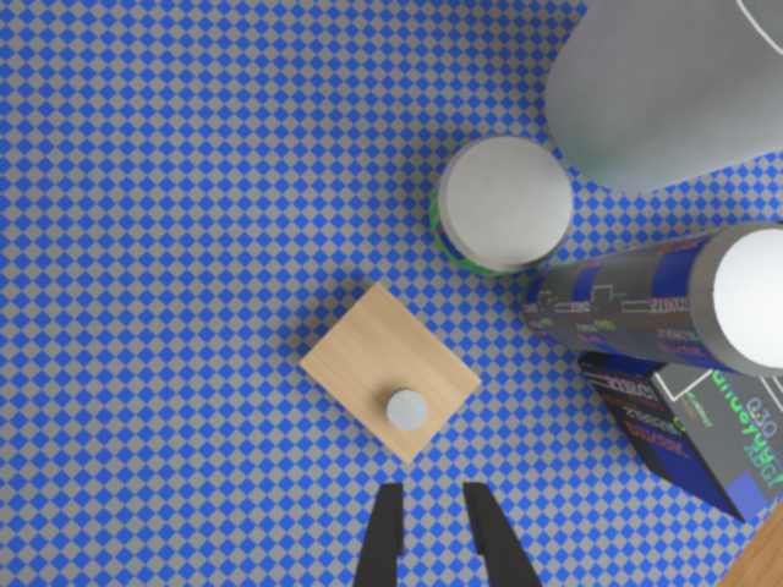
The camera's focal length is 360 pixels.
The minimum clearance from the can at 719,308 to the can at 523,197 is 8 millimetres.
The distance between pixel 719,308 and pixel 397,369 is 151 millimetres.
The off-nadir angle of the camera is 6°.
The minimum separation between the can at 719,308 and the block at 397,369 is 49 millimetres.
